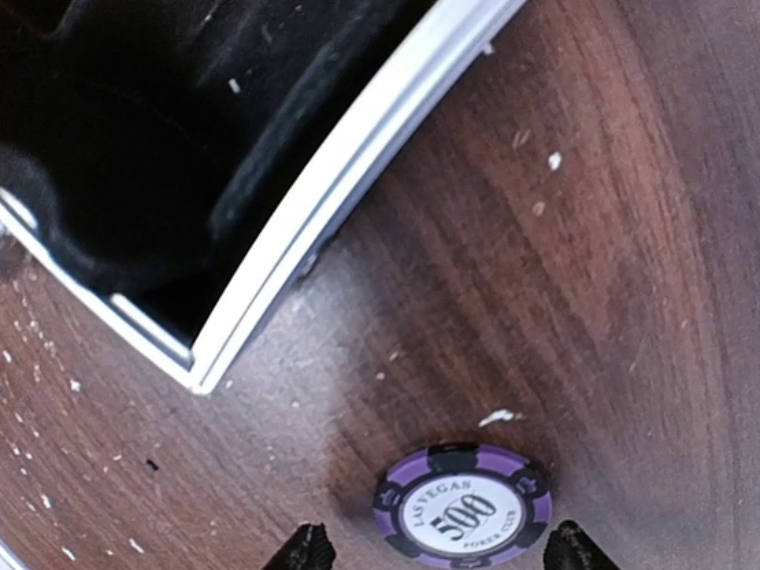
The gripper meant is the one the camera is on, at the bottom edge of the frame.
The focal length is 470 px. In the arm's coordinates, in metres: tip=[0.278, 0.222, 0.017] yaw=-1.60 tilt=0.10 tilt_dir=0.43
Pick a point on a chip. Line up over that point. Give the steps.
Chip: pixel (464, 506)
Where the gripper would land: (438, 531)
Gap right in the image ≈ 0.006 m
Gap up in the image ≈ 0.008 m
Image right, in the arm's axes = (cos(yaw), sin(yaw)) = (cos(-1.60), sin(-1.60)) = (-0.029, -1.000)
Image up, in the arm's axes = (-sin(yaw), cos(yaw)) = (1.000, -0.029)
Move = gap right · image right + gap up · image up = 0.006 · (-0.029, -1.000) + 0.008 · (1.000, -0.029) = (0.008, -0.006) m
Target = tip + move = (0.278, 0.222) + (0.008, -0.006) = (0.286, 0.216) m
Length of the move = √(0.008² + (-0.006)²) = 0.010 m
Already lined up (within 0.02 m)? 0.010 < 0.02, so yes
